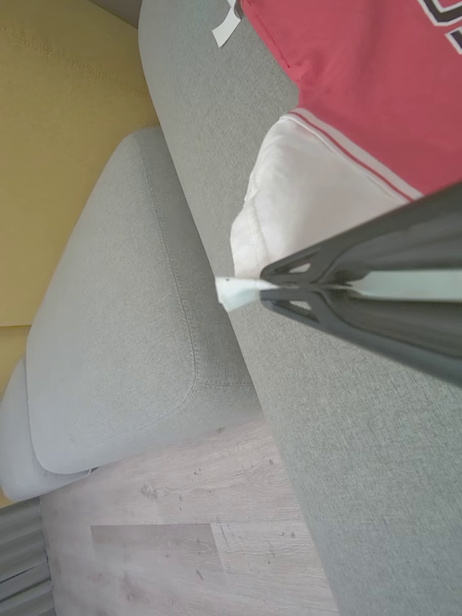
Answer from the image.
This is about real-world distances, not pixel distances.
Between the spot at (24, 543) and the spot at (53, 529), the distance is 18 inches.
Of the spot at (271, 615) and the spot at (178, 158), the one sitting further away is the spot at (271, 615).
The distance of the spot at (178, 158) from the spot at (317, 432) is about 14 inches.
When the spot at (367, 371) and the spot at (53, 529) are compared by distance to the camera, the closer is the spot at (367, 371).
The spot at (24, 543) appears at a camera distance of 99 inches.
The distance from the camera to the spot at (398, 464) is 8 inches.
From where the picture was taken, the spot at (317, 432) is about 10 inches away.
